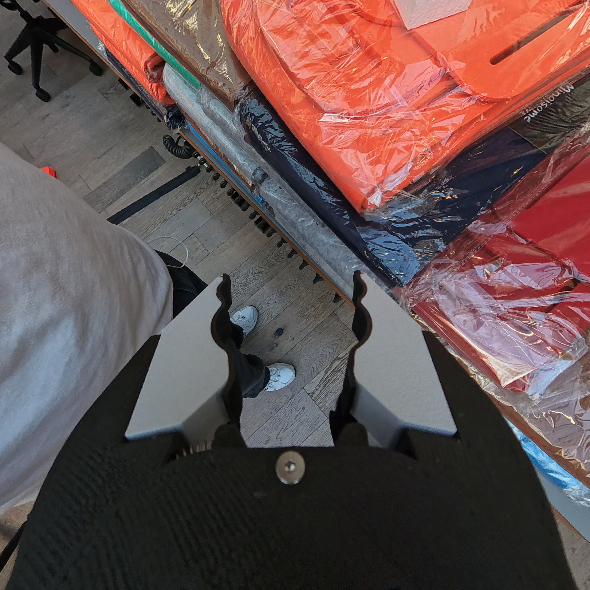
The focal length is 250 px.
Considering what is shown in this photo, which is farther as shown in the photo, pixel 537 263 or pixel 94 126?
pixel 94 126

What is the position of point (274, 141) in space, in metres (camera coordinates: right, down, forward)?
(-0.022, -0.166, 0.268)

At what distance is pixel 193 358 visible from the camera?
0.08m

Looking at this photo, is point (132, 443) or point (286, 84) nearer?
point (132, 443)

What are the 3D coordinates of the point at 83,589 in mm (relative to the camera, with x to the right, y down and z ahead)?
(-32, 44, 37)

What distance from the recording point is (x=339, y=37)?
0.21 metres

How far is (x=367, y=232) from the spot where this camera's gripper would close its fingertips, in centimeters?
12.8

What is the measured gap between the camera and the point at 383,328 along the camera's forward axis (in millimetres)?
92

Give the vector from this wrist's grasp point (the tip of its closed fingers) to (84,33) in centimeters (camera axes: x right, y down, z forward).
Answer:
(-59.4, -72.7, 54.9)

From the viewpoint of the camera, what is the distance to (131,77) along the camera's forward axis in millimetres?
546

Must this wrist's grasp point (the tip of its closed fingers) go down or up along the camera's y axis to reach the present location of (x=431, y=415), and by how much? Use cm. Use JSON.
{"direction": "down", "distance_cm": 4.4}

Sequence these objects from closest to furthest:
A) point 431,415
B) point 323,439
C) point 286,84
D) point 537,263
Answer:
point 431,415 → point 286,84 → point 537,263 → point 323,439

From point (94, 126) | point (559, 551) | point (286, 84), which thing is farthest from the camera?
point (94, 126)

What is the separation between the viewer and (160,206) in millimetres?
1415

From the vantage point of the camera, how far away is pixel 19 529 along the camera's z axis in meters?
1.03

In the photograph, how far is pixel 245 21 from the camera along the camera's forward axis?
235mm

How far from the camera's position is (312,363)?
1.15m

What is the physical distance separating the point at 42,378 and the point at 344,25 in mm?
359

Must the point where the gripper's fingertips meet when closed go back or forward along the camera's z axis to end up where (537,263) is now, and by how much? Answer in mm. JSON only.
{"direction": "forward", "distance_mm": 95}

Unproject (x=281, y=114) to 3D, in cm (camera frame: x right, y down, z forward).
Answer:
(-1.4, -17.9, 24.5)

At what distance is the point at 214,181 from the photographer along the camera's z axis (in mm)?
1419

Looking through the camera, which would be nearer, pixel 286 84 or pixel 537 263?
pixel 286 84

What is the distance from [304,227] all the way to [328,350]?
86.9cm

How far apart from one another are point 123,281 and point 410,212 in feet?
0.97

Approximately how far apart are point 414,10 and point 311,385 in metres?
1.13

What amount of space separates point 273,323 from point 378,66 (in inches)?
42.05

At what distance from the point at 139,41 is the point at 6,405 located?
0.57 metres
